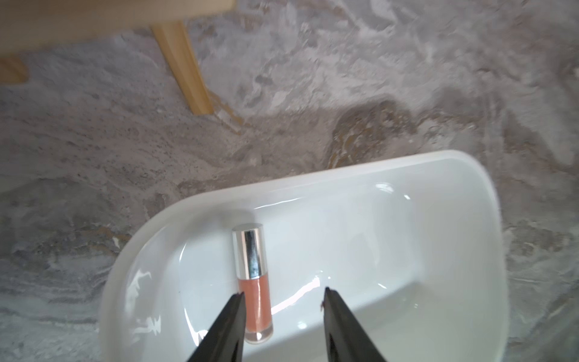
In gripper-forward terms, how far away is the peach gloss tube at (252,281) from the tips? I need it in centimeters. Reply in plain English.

About 3.0 cm along the axis.

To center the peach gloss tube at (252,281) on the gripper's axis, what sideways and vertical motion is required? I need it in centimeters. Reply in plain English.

Move the gripper 2.1 cm to the left and 2.4 cm down.

